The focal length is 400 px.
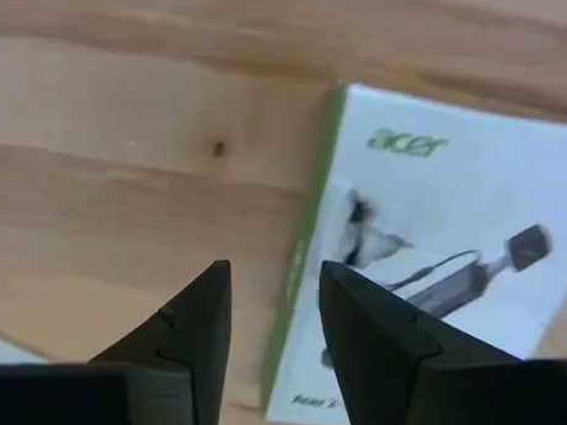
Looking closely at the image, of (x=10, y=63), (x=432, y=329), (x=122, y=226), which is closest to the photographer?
(x=432, y=329)

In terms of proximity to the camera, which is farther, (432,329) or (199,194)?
(199,194)

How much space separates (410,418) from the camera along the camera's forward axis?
0.063m

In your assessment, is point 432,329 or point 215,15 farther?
point 215,15

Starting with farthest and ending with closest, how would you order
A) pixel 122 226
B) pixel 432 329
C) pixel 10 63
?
pixel 122 226, pixel 10 63, pixel 432 329

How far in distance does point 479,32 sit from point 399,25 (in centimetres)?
2.2

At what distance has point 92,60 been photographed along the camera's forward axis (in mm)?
107

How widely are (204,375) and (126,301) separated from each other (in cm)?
8.1

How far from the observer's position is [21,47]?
0.104 m

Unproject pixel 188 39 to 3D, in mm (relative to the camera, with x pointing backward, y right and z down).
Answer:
(-108, -26, -47)

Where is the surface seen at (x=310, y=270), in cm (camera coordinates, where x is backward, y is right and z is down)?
(-13.4, 0.8, 1.9)

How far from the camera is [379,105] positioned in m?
0.114

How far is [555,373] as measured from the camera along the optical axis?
0.126 feet

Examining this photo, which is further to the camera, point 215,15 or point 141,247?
point 141,247

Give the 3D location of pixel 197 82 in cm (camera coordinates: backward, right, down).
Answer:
(-11.2, -2.4, -3.6)

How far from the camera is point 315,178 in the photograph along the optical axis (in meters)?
0.126

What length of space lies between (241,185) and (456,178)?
0.206ft

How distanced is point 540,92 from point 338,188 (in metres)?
0.063

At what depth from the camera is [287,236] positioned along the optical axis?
133mm

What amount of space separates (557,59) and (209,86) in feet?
0.317

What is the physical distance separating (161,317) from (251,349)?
0.282 ft

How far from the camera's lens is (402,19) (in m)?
0.111

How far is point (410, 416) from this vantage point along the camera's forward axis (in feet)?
0.207
